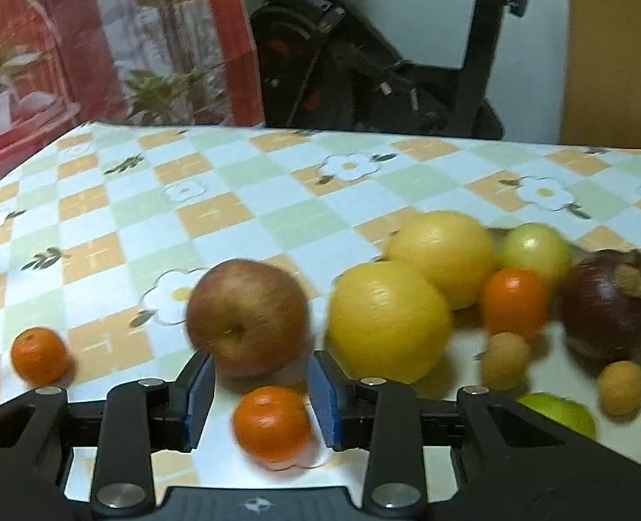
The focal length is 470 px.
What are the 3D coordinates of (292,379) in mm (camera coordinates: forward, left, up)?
(243, 14, -63)

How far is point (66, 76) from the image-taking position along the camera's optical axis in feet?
2.76

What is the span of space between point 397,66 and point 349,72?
1.116 ft

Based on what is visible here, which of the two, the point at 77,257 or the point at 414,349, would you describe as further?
the point at 77,257

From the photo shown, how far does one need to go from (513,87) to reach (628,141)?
712 millimetres

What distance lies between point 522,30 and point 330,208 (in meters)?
0.97

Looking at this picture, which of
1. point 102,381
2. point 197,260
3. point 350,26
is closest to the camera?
point 102,381

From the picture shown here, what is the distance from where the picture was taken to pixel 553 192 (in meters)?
0.36

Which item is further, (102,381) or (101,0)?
(101,0)

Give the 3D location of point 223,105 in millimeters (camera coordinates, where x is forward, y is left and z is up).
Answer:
(1163, 249, 407)

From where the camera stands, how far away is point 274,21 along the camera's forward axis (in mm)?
1157

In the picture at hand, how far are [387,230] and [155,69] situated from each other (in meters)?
0.89

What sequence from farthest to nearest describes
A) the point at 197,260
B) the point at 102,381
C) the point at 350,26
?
the point at 350,26 > the point at 197,260 > the point at 102,381

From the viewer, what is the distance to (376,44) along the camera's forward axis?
101.4 centimetres

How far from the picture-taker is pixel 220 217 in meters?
0.38

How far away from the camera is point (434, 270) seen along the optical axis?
23.5 cm

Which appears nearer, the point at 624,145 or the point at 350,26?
the point at 624,145

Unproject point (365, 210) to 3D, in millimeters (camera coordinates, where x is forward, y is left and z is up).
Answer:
(365, -36, 39)

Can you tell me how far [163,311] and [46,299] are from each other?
0.11 metres

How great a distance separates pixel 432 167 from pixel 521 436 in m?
0.36

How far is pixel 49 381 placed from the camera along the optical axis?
0.24 meters

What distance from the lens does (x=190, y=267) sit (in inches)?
12.92

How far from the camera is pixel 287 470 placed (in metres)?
0.20
